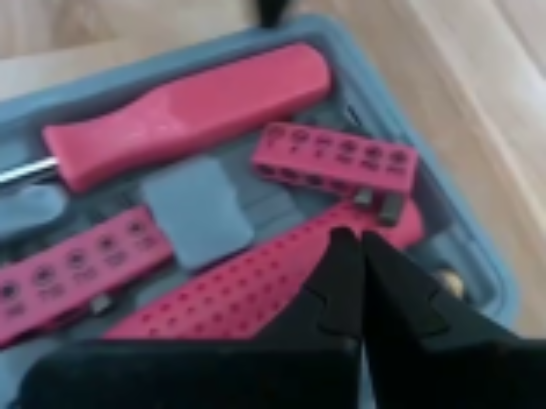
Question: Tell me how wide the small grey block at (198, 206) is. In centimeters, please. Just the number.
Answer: 2.4

